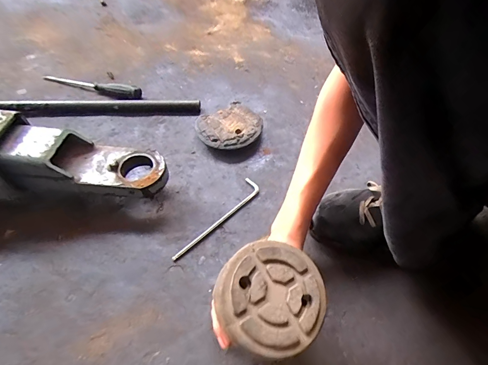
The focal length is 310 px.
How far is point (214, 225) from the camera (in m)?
0.501
